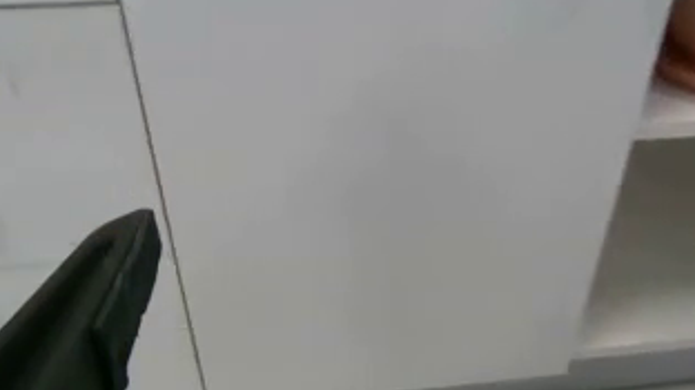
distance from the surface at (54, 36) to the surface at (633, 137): 43.4 cm
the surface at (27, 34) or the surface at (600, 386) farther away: the surface at (600, 386)
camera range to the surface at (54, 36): 51.1 cm
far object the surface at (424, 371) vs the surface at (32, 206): the surface at (424, 371)
